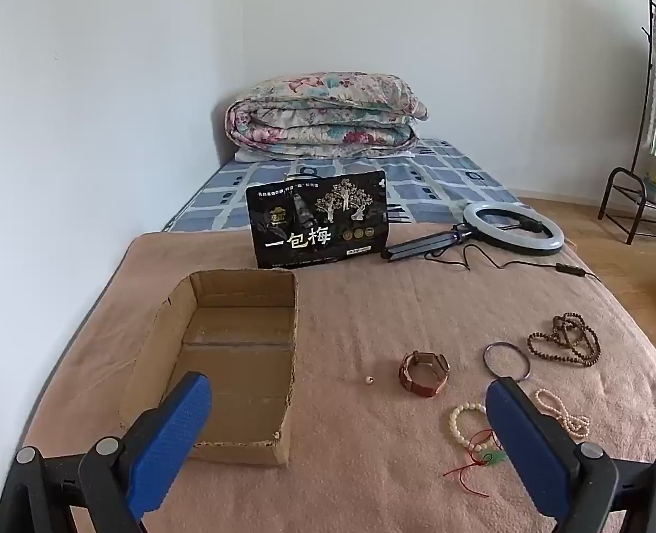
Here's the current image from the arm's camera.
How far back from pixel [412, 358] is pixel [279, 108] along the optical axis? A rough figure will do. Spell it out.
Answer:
Seven hundred seventeen millimetres.
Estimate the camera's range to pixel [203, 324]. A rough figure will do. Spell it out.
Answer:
Four hundred forty-eight millimetres.
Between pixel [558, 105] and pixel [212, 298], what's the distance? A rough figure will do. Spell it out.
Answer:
Two thousand thirty-six millimetres.
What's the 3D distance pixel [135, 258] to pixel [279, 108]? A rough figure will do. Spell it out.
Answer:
Seven hundred seventy-two millimetres.
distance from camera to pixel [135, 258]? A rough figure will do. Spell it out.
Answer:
Six hundred millimetres.
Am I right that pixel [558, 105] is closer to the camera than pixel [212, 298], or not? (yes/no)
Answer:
No.
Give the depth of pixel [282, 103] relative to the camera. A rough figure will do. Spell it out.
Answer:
One thousand eighty-four millimetres.
